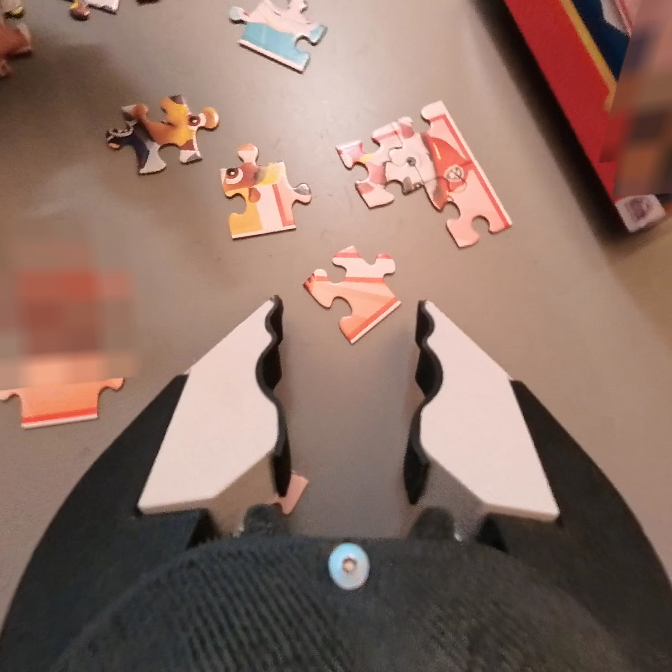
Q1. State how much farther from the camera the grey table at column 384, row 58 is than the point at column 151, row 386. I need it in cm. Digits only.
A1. 2.6

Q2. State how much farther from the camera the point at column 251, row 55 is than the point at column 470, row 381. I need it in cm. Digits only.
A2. 9.9

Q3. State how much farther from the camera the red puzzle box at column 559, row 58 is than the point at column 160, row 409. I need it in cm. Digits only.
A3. 8.0

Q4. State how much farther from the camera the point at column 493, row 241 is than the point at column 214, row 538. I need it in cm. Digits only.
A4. 11.0

